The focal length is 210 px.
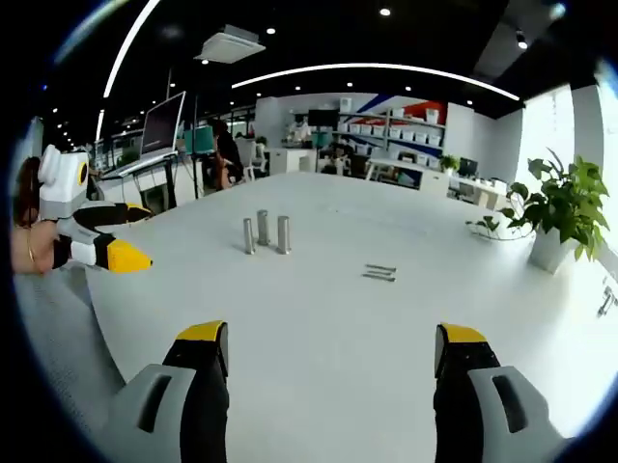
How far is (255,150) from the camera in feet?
11.710

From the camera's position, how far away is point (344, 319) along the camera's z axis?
0.738 feet

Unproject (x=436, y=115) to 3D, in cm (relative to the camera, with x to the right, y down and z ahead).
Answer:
(278.8, -291.4, 374.8)

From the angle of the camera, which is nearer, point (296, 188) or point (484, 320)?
point (484, 320)

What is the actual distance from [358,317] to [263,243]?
0.224m

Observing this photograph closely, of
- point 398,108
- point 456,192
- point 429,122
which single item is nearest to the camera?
point 456,192

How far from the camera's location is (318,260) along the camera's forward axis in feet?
1.096

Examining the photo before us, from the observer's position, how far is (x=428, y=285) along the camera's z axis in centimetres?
28.7

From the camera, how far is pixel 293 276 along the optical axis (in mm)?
293

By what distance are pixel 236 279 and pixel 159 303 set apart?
0.402ft

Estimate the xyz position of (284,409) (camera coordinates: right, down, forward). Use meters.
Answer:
(-0.031, 0.144, 0.122)

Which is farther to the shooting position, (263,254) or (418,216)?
(418,216)

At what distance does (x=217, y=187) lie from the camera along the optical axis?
2116mm

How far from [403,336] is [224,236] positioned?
36.1 centimetres

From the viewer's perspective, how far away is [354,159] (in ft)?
15.182

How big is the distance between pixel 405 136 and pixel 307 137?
2358 mm

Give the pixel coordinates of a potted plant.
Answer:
(566, 207)

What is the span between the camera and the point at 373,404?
12.9 cm
